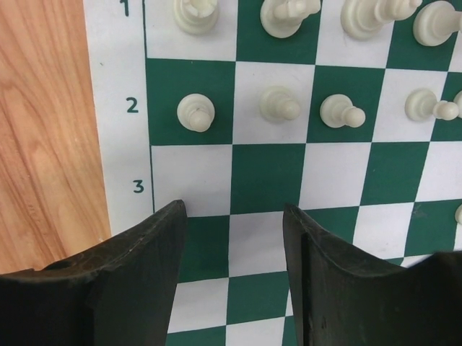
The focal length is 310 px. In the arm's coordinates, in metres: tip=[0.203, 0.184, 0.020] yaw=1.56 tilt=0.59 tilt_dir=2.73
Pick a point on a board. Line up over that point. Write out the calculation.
Board: at (381, 178)
Where the gripper would land: (230, 202)
Error right in the picture ≈ 0.085 m
Error up in the picture ≈ 0.005 m
Picture right, in the arm's axes = (cos(yaw), sin(yaw)) = (cos(1.56), sin(1.56)) = (0.011, 1.000)
Picture up, in the arm's axes = (-sin(yaw), cos(yaw)) = (-1.000, 0.011)
Move = error right × picture right + error up × picture up = 0.085 × (0.011, 1.000) + 0.005 × (-1.000, 0.011) = (-0.004, 0.085) m
New position = tip + move = (0.203, 0.184) + (-0.004, 0.085) = (0.199, 0.269) m
Length of the move = √((-0.004)² + 0.085²) = 0.085 m
Lined up to begin with (within 0.02 m)? 0.085 ≥ 0.02, so no
